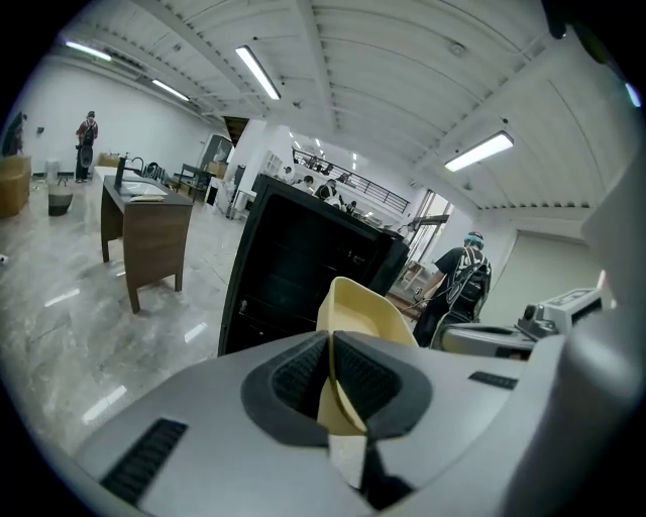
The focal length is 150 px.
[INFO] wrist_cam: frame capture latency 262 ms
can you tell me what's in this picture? it's a fisheye view from a gripper in a bright white room with a shiny floor, showing a yellow container at the jaws, a black open cabinet-like unit, a wooden desk and a few people in the background.
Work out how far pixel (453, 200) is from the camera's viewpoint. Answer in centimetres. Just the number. 271
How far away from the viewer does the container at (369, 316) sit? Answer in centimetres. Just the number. 19
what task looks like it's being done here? it looks like the gripper is picking up or moving a yellow container, though where it's going isn't clear.
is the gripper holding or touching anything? yes, it seems to have the edge of a yellow plastic container between its dark jaws.
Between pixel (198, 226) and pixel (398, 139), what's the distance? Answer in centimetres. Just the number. 391
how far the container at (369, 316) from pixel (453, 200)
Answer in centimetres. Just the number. 405
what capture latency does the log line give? the log gives a frame capture latency of 262 ms.
